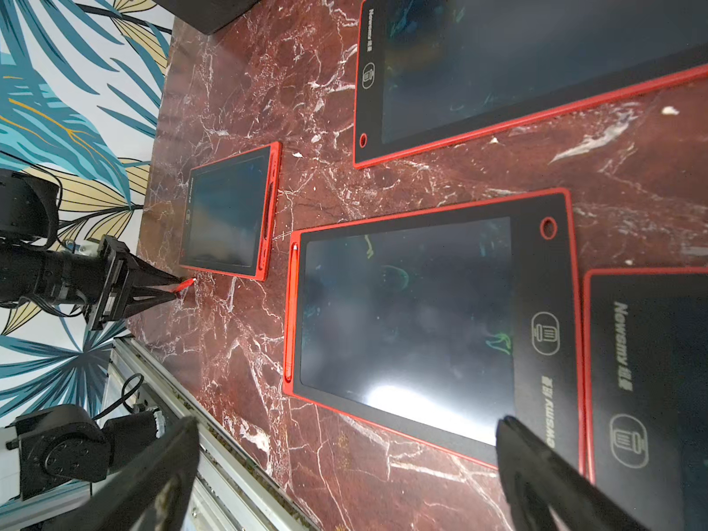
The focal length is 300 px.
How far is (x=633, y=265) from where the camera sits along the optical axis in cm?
14.6

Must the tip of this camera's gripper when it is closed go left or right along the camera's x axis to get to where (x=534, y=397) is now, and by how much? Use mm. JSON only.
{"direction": "right", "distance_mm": 98}

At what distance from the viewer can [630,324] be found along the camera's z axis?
0.142 m

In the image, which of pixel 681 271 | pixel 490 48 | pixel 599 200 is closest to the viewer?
pixel 681 271

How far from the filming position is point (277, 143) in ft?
1.057

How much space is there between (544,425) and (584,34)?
19.4 centimetres

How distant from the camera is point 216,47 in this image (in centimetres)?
45.3

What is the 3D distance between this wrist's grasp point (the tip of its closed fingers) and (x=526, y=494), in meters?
0.052

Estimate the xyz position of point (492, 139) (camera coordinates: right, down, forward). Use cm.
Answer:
(8.7, -7.4, 19.0)

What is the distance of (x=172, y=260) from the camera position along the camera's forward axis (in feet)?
1.564

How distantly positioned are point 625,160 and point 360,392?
205 mm

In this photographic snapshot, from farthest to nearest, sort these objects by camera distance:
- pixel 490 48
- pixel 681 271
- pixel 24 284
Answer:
pixel 24 284, pixel 490 48, pixel 681 271

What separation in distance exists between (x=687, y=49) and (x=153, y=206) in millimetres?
681

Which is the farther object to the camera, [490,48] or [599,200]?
[490,48]

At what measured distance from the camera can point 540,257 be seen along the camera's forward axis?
16.6 cm

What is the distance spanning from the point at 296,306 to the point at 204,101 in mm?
376

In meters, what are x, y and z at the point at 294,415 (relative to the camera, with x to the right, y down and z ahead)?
(-0.055, 0.128, 0.274)

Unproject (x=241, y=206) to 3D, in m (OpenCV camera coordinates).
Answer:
(-0.137, -0.067, 0.357)

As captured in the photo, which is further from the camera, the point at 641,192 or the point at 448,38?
the point at 448,38

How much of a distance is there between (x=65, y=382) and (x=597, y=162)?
2.814ft

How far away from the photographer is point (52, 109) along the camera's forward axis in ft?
1.690

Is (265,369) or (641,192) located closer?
(641,192)

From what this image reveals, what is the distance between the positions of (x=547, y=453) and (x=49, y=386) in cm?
81.5

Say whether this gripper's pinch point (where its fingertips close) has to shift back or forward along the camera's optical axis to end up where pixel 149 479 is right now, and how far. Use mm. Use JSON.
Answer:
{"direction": "back", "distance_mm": 25}

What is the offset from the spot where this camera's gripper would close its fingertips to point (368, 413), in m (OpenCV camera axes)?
(0.013, 0.053, 0.128)

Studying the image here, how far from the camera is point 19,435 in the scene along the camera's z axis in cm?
30.0

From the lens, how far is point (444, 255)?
0.651 ft
